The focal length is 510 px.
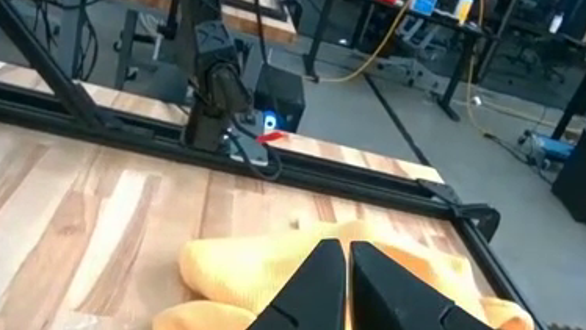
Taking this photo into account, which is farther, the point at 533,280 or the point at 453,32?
the point at 453,32

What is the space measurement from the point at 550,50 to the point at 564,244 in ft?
8.74

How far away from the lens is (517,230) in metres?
2.79

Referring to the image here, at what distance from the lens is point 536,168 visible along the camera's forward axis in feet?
12.61

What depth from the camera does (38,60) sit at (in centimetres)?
59.4

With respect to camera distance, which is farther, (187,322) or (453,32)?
(453,32)

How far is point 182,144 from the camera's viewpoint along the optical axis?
2.169 feet

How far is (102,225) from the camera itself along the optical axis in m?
0.50

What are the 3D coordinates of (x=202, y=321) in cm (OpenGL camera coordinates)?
(-6.7, -11.7, -38.2)

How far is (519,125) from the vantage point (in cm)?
479.1

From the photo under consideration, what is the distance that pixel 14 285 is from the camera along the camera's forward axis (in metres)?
0.40

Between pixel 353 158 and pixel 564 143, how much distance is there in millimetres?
3871

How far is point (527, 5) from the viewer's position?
4602 mm

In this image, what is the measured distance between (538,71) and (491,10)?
831 mm

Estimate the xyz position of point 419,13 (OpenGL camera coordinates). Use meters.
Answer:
(0.995, 1.195, -4.014)

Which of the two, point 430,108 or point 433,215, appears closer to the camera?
point 433,215

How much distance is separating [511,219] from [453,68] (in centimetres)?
229.5
